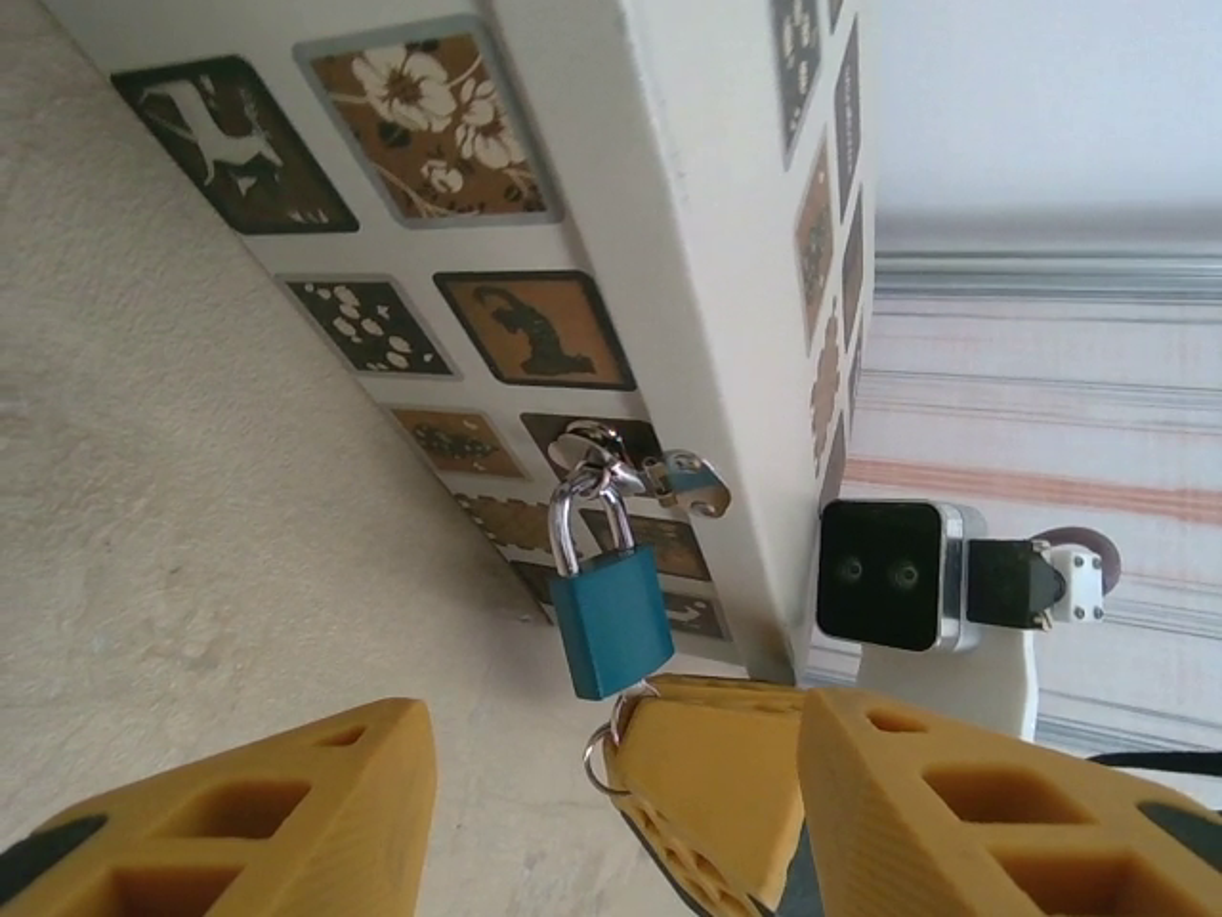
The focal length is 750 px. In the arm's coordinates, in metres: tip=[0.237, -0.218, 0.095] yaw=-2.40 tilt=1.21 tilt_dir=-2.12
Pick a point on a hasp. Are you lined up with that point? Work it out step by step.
Hasp: at (659, 470)
Going straight down, the gripper lands at: (162, 622)
Error right in the image ≈ 0.051 m
Error up in the image ≈ 0.023 m
Image right, in the arm's axes = (cos(yaw), sin(yaw)) = (cos(-2.40), sin(-2.40)) = (-0.737, -0.675)
Image up, in the arm's axes = (-sin(yaw), cos(yaw)) = (0.675, -0.737)
Move = error right * image right + error up * image up = 0.051 * (-0.737, -0.675) + 0.023 * (0.675, -0.737) = (-0.022, -0.051) m
Goal = tip + move = (0.237, -0.218) + (-0.022, -0.051) = (0.215, -0.269) m
Distance to move = sqrt((-0.022)^2 + (-0.051)^2) = 0.056 m
Lined up (within 0.02 m)? 0.056 >= 0.02, so no
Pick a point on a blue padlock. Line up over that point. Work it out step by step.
Blue padlock: at (610, 621)
Going straight down, the gripper lands at: (162, 622)
Error right in the image ≈ 0.046 m
Error up in the image ≈ -0.007 m
Image right, in the arm's axes = (cos(yaw), sin(yaw)) = (cos(-2.40), sin(-2.40)) = (-0.737, -0.675)
Image up, in the arm's axes = (-sin(yaw), cos(yaw)) = (0.675, -0.737)
Move = error right * image right + error up * image up = 0.046 * (-0.737, -0.675) + (-0.007) * (0.675, -0.737) = (-0.039, -0.026) m
Goal = tip + move = (0.237, -0.218) + (-0.039, -0.026) = (0.198, -0.244) m
Distance to move = sqrt((-0.039)^2 + (-0.026)^2) = 0.047 m
Lined up to begin with (within 0.02 m)? 0.047 >= 0.02, so no
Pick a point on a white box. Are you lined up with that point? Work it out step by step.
White box: at (669, 230)
Going straight down, the gripper lands at: (162, 622)
Error right in the image ≈ 0.014 m
Error up in the image ≈ 0.062 m
Image right, in the arm's axes = (cos(yaw), sin(yaw)) = (cos(-2.40), sin(-2.40)) = (-0.737, -0.675)
Image up, in the arm's axes = (-sin(yaw), cos(yaw)) = (0.675, -0.737)
Move = error right * image right + error up * image up = 0.014 * (-0.737, -0.675) + 0.062 * (0.675, -0.737) = (0.032, -0.055) m
Goal = tip + move = (0.237, -0.218) + (0.032, -0.055) = (0.269, -0.273) m
Distance to move = sqrt(0.032^2 + (-0.055)^2) = 0.064 m
Lined up (within 0.02 m)? 0.064 >= 0.02, so no
